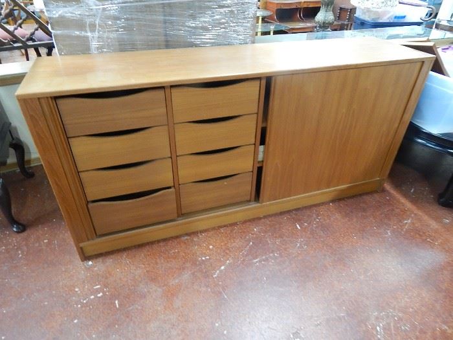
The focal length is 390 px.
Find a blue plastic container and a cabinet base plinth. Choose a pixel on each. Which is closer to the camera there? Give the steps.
Blue plastic container: pixel (379, 24), depth ≈ 275.5 cm
Cabinet base plinth: pixel (221, 217), depth ≈ 191.2 cm
Comparison: 191.2 < 275.5
Closer: cabinet base plinth
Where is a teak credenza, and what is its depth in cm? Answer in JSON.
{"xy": [217, 132], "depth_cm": 164.2}
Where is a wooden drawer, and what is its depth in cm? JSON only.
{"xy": [112, 111], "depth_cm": 145.1}
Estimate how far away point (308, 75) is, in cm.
161.3
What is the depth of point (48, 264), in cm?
173.5
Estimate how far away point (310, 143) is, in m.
1.825
